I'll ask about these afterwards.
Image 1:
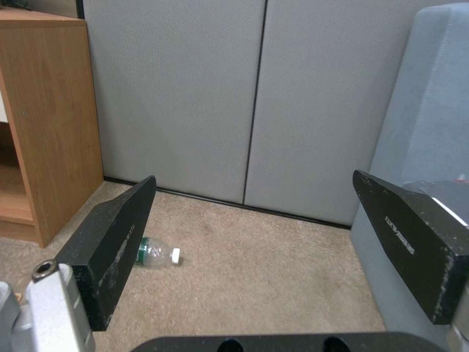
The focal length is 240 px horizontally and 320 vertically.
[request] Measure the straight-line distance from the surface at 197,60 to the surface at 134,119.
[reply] ~28.8 cm
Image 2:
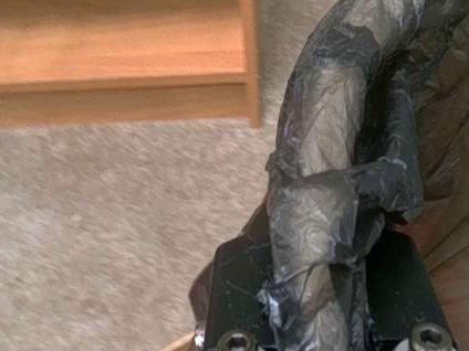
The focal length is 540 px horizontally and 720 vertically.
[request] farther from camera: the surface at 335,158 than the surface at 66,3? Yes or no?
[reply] no
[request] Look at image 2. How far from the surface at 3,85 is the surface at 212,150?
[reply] ~25.0 cm
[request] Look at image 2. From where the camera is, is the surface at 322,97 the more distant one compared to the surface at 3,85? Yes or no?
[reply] no
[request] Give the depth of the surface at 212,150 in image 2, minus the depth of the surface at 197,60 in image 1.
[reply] -10.4 cm
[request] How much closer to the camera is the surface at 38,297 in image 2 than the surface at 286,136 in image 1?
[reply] 22.7 cm
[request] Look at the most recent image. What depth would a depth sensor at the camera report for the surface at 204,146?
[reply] ~65.4 cm
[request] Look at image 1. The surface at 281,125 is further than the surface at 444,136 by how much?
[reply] ~22.7 cm
